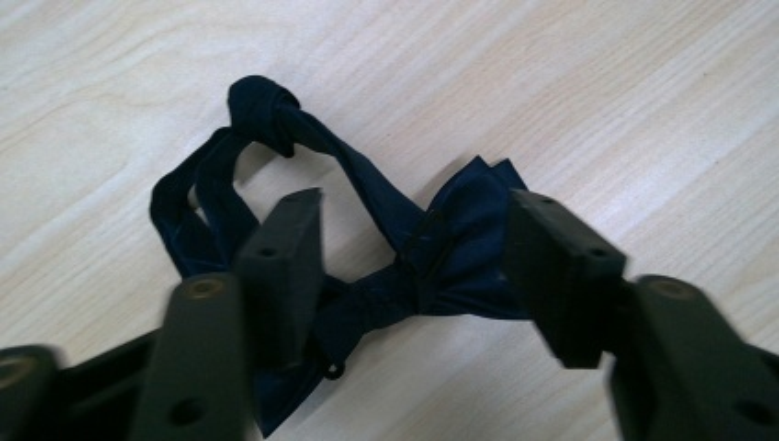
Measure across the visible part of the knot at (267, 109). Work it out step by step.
True span ≈ 1.5 cm
Edge pixels: (253, 138), (279, 87)
Apparent span = √((279 - 253)² + (138 - 87)²) = 57 px
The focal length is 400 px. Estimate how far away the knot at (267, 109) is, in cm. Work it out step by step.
Depth = focal length × true span / apparent span = 400 × 1.5 / 57 = 10.5 cm
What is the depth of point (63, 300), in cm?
13.1
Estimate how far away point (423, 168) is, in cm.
13.7
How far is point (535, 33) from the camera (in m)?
0.140
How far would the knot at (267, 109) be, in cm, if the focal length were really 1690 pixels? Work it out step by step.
Depth = focal length × true span / apparent span = 1690 × 1.5 / 57 = 44.5 cm
